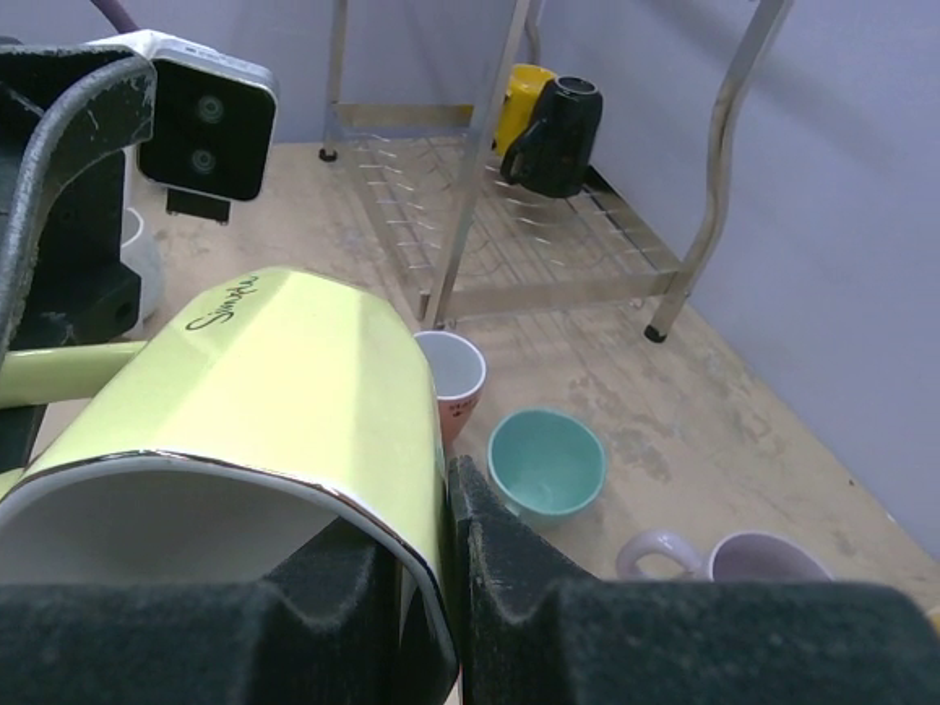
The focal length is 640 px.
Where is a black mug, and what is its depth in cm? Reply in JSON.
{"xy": [547, 158], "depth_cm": 69.3}
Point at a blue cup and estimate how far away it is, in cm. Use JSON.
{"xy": [547, 462], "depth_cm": 49.8}
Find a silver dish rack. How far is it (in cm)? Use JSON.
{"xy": [580, 236], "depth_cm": 77.5}
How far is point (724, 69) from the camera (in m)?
0.63
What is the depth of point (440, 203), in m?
0.78
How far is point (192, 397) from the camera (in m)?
0.10
